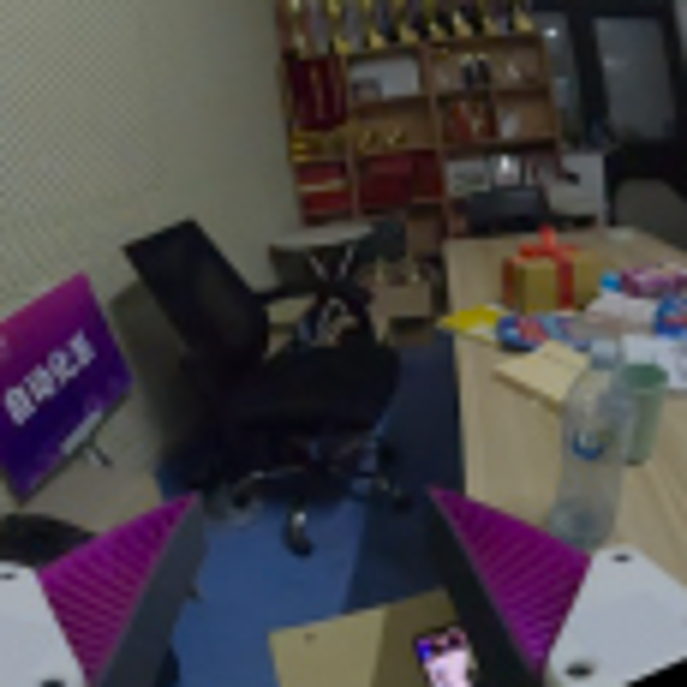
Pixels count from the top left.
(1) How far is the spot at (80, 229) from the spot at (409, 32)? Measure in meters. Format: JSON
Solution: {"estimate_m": 2.67}
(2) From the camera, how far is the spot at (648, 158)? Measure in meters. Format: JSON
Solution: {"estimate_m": 3.32}
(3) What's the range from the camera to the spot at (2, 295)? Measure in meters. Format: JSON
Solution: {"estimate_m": 1.18}
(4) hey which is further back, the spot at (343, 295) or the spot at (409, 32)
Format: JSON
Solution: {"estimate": "spot at (409, 32)"}
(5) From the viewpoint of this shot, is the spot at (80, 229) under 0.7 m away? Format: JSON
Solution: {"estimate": false}
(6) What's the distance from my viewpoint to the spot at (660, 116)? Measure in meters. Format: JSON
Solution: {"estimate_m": 3.18}
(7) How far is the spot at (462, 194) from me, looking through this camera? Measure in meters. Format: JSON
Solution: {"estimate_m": 3.41}
